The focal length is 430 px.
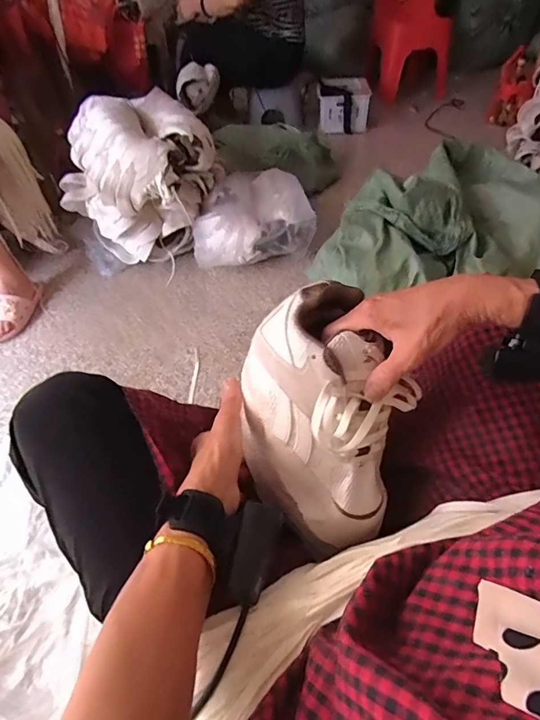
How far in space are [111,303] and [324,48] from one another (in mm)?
1992

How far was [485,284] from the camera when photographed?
329mm

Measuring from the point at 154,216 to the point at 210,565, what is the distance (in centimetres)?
112.2

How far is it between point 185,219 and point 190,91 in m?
0.738

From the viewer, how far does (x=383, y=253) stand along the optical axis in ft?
3.496

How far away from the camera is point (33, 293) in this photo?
1.208 meters

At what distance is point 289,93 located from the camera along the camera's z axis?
188.7 cm

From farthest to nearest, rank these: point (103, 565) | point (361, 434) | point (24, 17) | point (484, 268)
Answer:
1. point (24, 17)
2. point (484, 268)
3. point (361, 434)
4. point (103, 565)

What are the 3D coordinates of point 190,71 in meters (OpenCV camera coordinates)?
(-0.303, -1.097, 1.675)

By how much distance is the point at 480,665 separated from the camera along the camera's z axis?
18.9 cm

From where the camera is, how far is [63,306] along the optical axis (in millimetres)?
1213

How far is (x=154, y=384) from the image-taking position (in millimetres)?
1005

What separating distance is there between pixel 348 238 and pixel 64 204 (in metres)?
0.802

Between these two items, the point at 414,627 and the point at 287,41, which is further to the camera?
the point at 287,41

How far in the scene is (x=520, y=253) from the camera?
1077mm

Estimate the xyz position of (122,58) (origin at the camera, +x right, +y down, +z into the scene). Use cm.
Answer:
(-54.8, -112.4, 164.5)

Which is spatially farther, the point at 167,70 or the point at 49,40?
the point at 167,70

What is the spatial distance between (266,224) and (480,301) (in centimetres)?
97.0

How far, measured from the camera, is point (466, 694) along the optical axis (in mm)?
178

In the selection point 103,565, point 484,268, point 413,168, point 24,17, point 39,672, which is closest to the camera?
point 103,565

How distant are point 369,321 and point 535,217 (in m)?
0.904

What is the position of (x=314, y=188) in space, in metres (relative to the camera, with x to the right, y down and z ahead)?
(0.157, -0.604, 1.532)

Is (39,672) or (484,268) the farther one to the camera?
(484,268)
